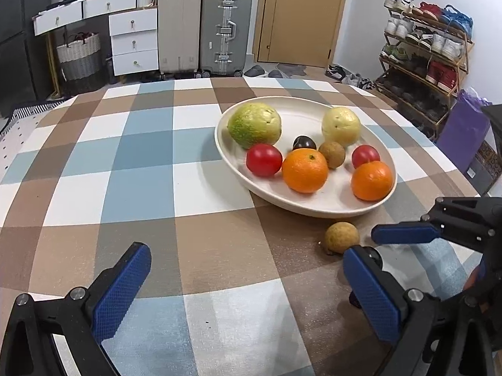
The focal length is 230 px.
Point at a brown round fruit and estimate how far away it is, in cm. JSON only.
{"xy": [335, 153], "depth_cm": 21.6}
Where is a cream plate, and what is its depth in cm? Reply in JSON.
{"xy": [335, 201], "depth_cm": 19.9}
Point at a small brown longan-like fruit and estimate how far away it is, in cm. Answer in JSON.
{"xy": [341, 236], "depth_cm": 15.1}
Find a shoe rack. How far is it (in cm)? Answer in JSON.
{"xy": [384, 91], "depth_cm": 142.6}
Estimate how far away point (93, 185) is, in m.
0.187
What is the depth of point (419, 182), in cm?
24.3
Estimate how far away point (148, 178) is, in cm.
20.3
